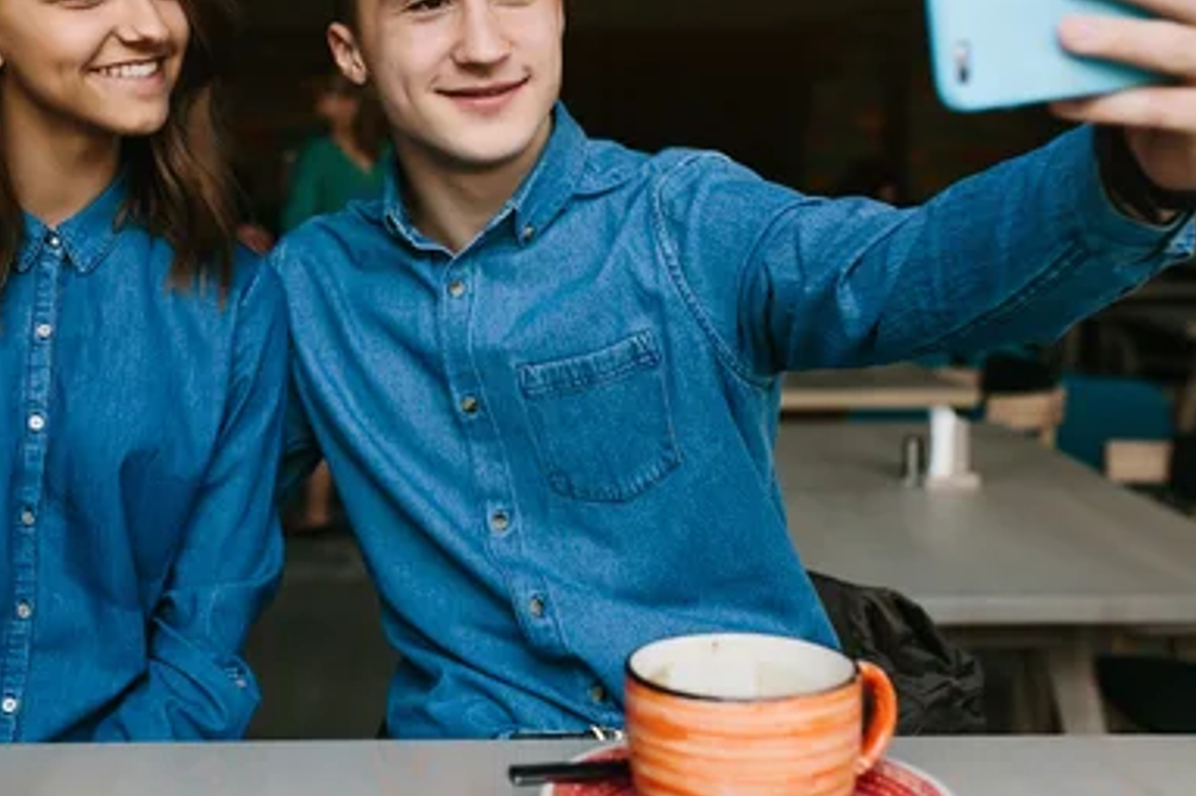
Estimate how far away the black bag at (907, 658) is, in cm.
185.3
